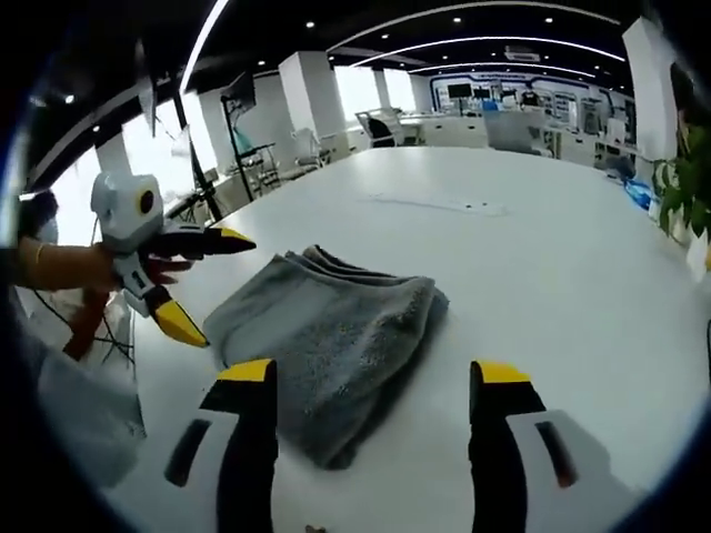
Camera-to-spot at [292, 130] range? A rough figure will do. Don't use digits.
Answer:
Fourteen feet.
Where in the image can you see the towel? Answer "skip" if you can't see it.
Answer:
[328, 339]
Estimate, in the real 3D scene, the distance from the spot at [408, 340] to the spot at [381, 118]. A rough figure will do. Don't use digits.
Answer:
Nine feet.
